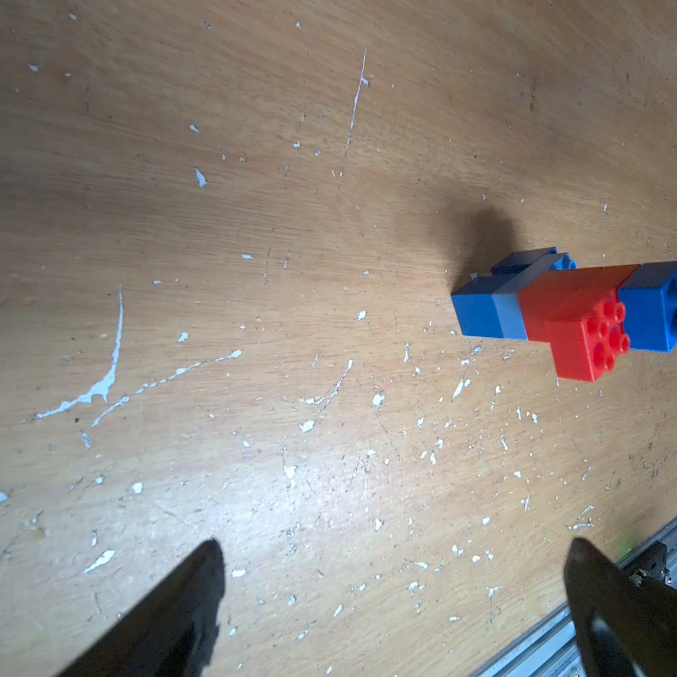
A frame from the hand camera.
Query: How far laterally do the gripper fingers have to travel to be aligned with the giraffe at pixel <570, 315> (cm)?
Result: Right by 9.2 centimeters
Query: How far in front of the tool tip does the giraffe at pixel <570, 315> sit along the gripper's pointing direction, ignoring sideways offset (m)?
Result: 0.112 meters
